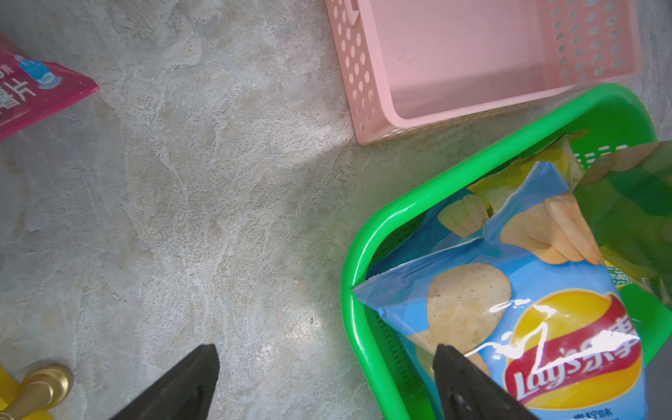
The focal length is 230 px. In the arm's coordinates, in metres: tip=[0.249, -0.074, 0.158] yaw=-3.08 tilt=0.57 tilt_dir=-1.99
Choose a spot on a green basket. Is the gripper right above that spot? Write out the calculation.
Green basket: pixel (607, 110)
Going straight down, the gripper lands at: (286, 276)
Gap right in the picture ~ 0.320 m
Gap up in the picture ~ 0.159 m
Picture right, in the arm's axes = (cos(yaw), sin(yaw)) = (cos(-3.08), sin(-3.08)) = (-0.998, -0.062)
Picture up, in the arm's axes = (-sin(yaw), cos(yaw)) = (0.062, -0.998)
Move = gap right * picture right + gap up * picture up = 0.320 * (-0.998, -0.062) + 0.159 * (0.062, -0.998) = (-0.310, -0.179) m
Target = tip + move = (0.249, -0.074) + (-0.310, -0.179) = (-0.061, -0.253) m
Distance to move = sqrt((-0.310)**2 + (-0.179)**2) = 0.358 m
Lined up (within 0.02 m)? 0.358 >= 0.02, so no
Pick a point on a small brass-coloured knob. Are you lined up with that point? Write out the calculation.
Small brass-coloured knob: pixel (50, 382)
Going straight down, the gripper lands at: (286, 276)
Gap right in the picture ~ -0.180 m
Gap up in the picture ~ -0.064 m
Picture right, in the arm's axes = (cos(yaw), sin(yaw)) = (cos(-3.08), sin(-3.08)) = (-0.998, -0.062)
Picture up, in the arm's axes = (-sin(yaw), cos(yaw)) = (0.062, -0.998)
Move = gap right * picture right + gap up * picture up = -0.180 * (-0.998, -0.062) + (-0.064) * (0.062, -0.998) = (0.176, 0.075) m
Target = tip + move = (0.249, -0.074) + (0.176, 0.075) = (0.425, 0.001) m
Distance to move = sqrt(0.176**2 + 0.075**2) = 0.191 m
Lined up (within 0.02 m)? 0.191 >= 0.02, so no
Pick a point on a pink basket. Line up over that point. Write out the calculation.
Pink basket: pixel (444, 63)
Going straight down, the gripper lands at: (286, 276)
Gap right in the picture ~ 0.185 m
Gap up in the picture ~ 0.228 m
Picture right, in the arm's axes = (cos(yaw), sin(yaw)) = (cos(-3.08), sin(-3.08)) = (-0.998, -0.062)
Picture up, in the arm's axes = (-sin(yaw), cos(yaw)) = (0.062, -0.998)
Move = gap right * picture right + gap up * picture up = 0.185 * (-0.998, -0.062) + 0.228 * (0.062, -0.998) = (-0.170, -0.239) m
Target = tip + move = (0.249, -0.074) + (-0.170, -0.239) = (0.079, -0.313) m
Distance to move = sqrt((-0.170)**2 + (-0.239)**2) = 0.293 m
Lined up to begin with (within 0.02 m)? 0.293 >= 0.02, so no
